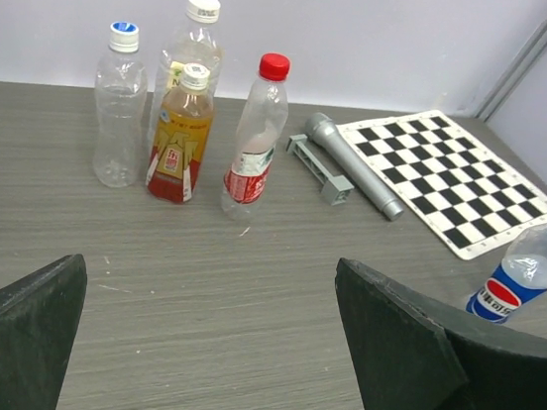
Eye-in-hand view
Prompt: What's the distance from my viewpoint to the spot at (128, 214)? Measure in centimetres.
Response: Estimated at 53.6 cm.

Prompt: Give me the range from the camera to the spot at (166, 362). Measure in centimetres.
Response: Maybe 41.9 cm.

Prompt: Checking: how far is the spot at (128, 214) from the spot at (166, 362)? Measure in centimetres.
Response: roughly 20.5 cm

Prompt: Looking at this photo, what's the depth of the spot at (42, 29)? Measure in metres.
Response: About 0.633 m from the camera.

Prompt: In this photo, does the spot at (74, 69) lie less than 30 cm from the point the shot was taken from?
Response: no

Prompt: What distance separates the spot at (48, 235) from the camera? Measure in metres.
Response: The spot at (48, 235) sits about 0.475 m away.

